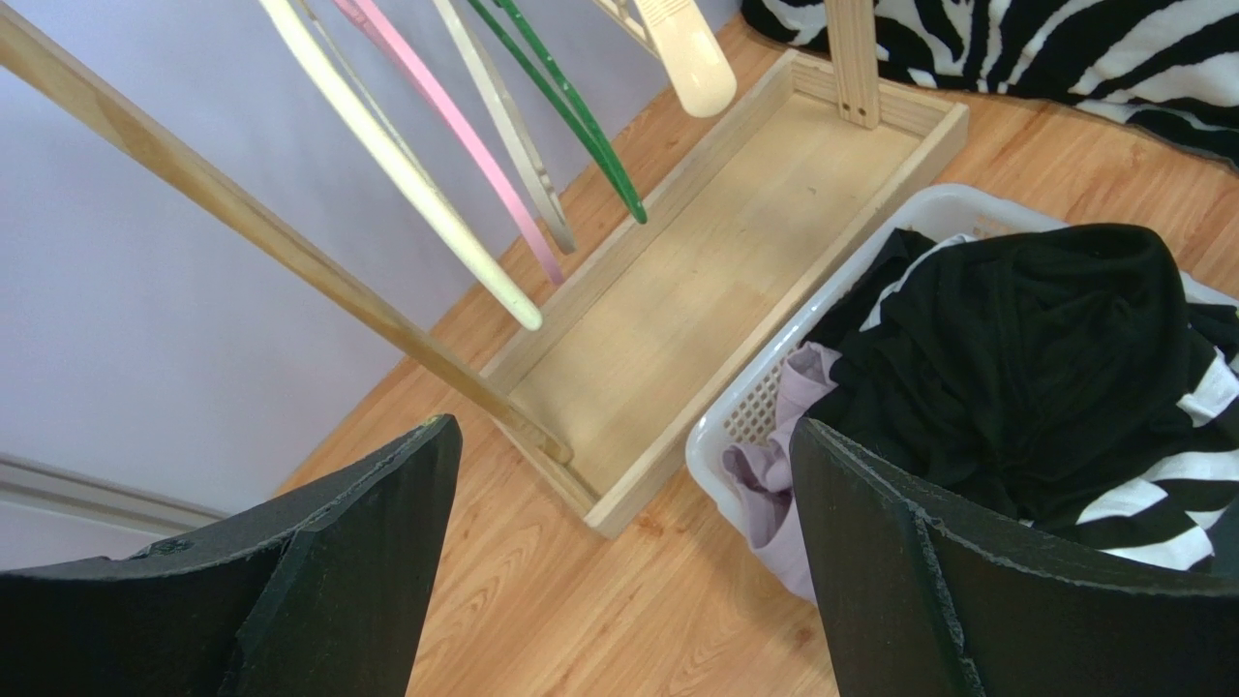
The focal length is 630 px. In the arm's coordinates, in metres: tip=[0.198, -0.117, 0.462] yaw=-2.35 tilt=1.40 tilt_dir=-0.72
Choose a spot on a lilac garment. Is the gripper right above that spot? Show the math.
Lilac garment: at (755, 463)
Spot straight below the gripper: (827, 631)
Offset right in the image ~ -0.031 m
Offset up in the image ~ 0.120 m
Image right, in the arm's axes = (cos(yaw), sin(yaw)) = (cos(-2.35), sin(-2.35)) = (-0.703, -0.711)
Image up, in the arm's axes = (-sin(yaw), cos(yaw)) = (0.711, -0.703)
Move = offset right * image right + offset up * image up = -0.031 * (-0.703, -0.711) + 0.120 * (0.711, -0.703) = (0.107, -0.062) m
Goal = tip + move = (0.198, -0.117) + (0.107, -0.062) = (0.305, -0.179) m
Distance to move = sqrt(0.107**2 + (-0.062)**2) = 0.124 m
Lined up (within 0.02 m)? 0.124 >= 0.02, so no
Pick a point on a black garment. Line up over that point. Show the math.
Black garment: at (1021, 371)
Spot straight below the gripper: (827, 631)
Offset right in the image ~ 0.159 m
Offset up in the image ~ 0.134 m
Image right, in the arm's axes = (cos(yaw), sin(yaw)) = (cos(-2.35), sin(-2.35)) = (-0.703, -0.711)
Image up, in the arm's axes = (-sin(yaw), cos(yaw)) = (0.711, -0.703)
Move = offset right * image right + offset up * image up = 0.159 * (-0.703, -0.711) + 0.134 * (0.711, -0.703) = (-0.017, -0.207) m
Goal = tip + move = (0.198, -0.117) + (-0.017, -0.207) = (0.181, -0.324) m
Distance to move = sqrt((-0.017)**2 + (-0.207)**2) = 0.208 m
Lined up before moving (within 0.02 m)? 0.208 >= 0.02, so no
